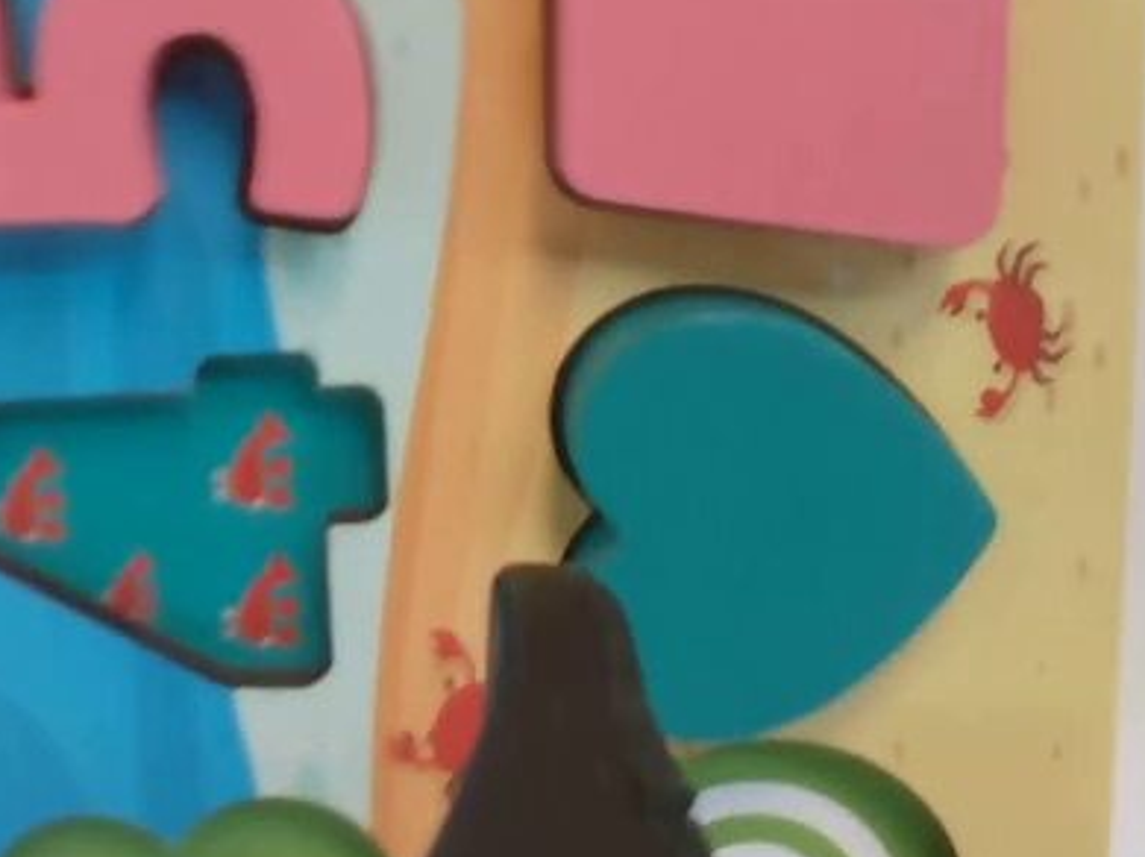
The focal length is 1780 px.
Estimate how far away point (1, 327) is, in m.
0.147
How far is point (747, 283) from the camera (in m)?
0.143
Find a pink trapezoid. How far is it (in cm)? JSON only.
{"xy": [791, 27], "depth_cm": 13.2}
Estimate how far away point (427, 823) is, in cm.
15.5
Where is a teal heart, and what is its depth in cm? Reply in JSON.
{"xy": [776, 509], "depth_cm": 14.1}
